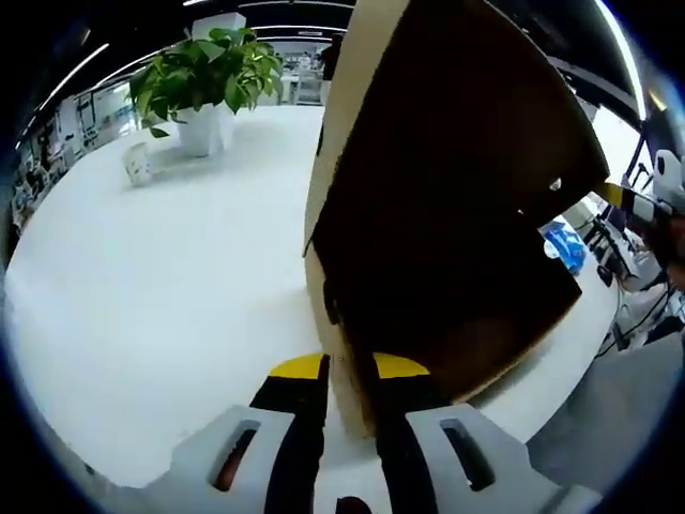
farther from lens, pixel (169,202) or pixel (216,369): Pixel (169,202).
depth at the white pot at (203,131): 35.2 cm.
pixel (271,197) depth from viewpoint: 32.1 cm.
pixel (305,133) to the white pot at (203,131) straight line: 28.0 cm.
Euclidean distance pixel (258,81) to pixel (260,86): 1.5 cm.
